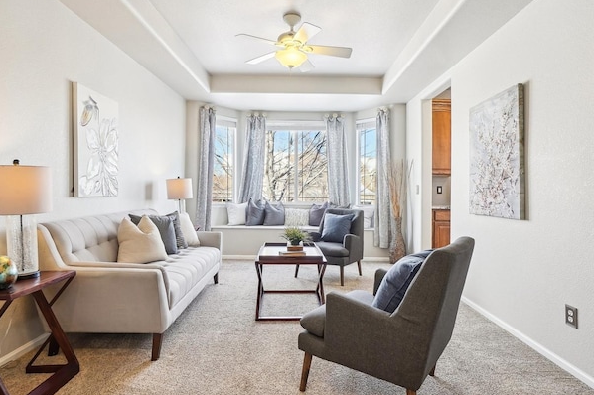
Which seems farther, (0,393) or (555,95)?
(555,95)

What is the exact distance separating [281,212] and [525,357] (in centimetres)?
425

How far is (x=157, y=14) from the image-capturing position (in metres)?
3.22

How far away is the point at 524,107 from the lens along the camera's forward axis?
260cm

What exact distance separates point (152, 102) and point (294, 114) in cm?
269

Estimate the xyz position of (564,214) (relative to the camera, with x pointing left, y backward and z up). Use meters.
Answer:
(-1.72, -2.21, -0.11)

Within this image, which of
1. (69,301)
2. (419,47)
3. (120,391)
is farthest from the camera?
(419,47)

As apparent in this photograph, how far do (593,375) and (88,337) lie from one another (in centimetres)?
336

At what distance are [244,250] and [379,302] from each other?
163 inches

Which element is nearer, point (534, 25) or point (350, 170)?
point (534, 25)

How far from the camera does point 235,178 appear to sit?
20.8 ft

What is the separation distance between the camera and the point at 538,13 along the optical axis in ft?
7.99

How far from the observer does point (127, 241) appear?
300 cm

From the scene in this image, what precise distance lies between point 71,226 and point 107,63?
1673 millimetres

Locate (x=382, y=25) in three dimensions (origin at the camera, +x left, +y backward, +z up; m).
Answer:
(-0.86, -3.46, 1.73)

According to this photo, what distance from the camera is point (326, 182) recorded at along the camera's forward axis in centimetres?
645

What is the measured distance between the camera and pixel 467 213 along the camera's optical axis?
11.5 feet

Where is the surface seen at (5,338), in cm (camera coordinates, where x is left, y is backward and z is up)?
(185, -221, -90)

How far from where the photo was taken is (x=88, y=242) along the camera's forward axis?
2.74m

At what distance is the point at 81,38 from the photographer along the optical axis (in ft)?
9.65

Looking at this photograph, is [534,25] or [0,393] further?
[534,25]

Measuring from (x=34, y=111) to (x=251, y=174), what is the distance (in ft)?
12.7

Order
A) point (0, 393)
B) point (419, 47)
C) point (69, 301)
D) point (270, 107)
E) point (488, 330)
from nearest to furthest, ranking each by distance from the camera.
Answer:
point (0, 393)
point (69, 301)
point (488, 330)
point (419, 47)
point (270, 107)
